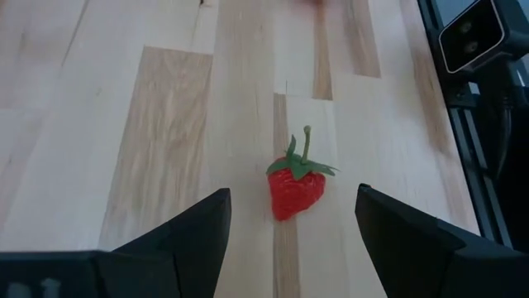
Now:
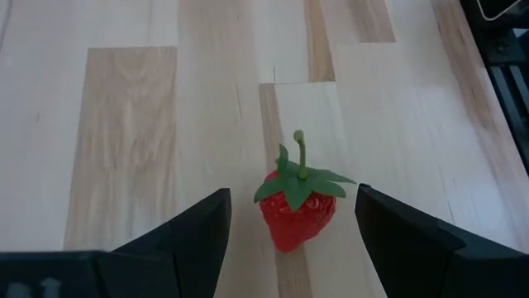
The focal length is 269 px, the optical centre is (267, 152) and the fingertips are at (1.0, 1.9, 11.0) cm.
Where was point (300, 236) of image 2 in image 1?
[295, 208]
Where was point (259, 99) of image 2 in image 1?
[273, 106]
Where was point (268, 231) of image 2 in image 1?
[271, 200]
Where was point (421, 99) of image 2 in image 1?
[396, 125]
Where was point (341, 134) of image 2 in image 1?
[334, 141]
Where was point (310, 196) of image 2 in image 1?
[308, 173]
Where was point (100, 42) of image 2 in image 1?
[153, 41]
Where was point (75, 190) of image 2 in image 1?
[122, 152]
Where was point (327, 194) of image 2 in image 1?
[321, 173]
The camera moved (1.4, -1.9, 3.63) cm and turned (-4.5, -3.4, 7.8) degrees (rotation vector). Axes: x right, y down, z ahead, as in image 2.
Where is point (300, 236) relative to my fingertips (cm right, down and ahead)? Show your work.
In image 1: (295, 208)
Lens distortion: small
Corrected for the turn = (295, 208) rotated by (4.5, 3.4, -7.8) degrees = (317, 181)
Shift in y = 181 − 236 = -55 px
Pixels from centre = 181 − 152 = 29 px
Depth = (focal length × move down − pixels from centre × move ahead) / shift = (269 × (-1.9) − 29 × 3.63) / (-55) = (-511.1 − 105.27) / (-55) = -616.37 / (-55) = 11.2 cm
Right of the camera = (x − centre x) × depth / focal length = (300 − 267) × 11.2 / 269 = 1.4 cm
Down from the camera = (y − centre y) × depth / focal length = (236 − 152) × 11.2 / 269 = 3.5 cm
Offset = (right, down, depth) − fingertips = (1.4, 3.5, 11.2) − (1.0, 1.9, 11.0) = (0.4, 1.6, 0.2) cm
Between the fingers? maybe
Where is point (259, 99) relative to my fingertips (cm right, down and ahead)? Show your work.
In image 1: (273, 106)
Lens distortion: small
Corrected for the turn = (273, 106) rotated by (4.5, 3.4, -7.8) degrees = (281, 82)
Shift in x = 281 − 259 = 22 px
Pixels from centre = 281 − 267 = 14 px
Depth = (focal length × move right − pixels from centre × move ahead) / shift = (269 × 1.4 − 14 × 3.63) / 22 = (376.6 − 50.82) / 22 = 325.78 / 22 = 14.8 cm
Right of the camera = (x − centre x) × depth / focal length = (259 − 267) × 14.8 / 269 = -0.4 cm
Down from the camera = (y − centre y) × depth / focal length = (99 − 152) × 14.8 / 269 = -2.9 cm
Offset = (right, down, depth) − fingertips = (-0.4, -2.9, 14.8) − (1.0, 1.9, 11.0) = (-1.4, -4.8, 3.8) cm
Between the fingers? no
